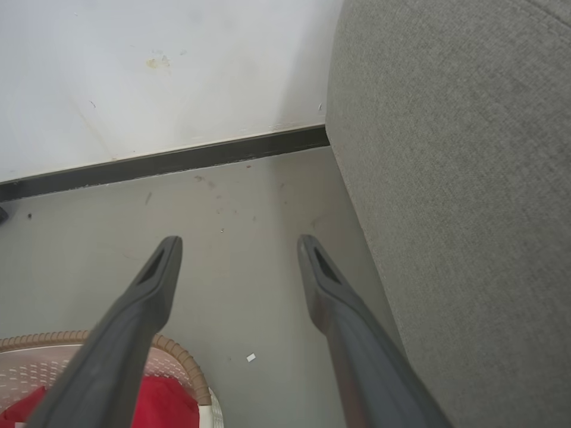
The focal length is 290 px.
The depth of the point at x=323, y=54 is 0.437 meters.
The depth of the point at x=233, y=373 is 0.347 meters.
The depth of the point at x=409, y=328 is 0.231 meters.
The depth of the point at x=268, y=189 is 0.515 meters.
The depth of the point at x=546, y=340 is 0.120 meters.
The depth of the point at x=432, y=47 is 0.191 meters.
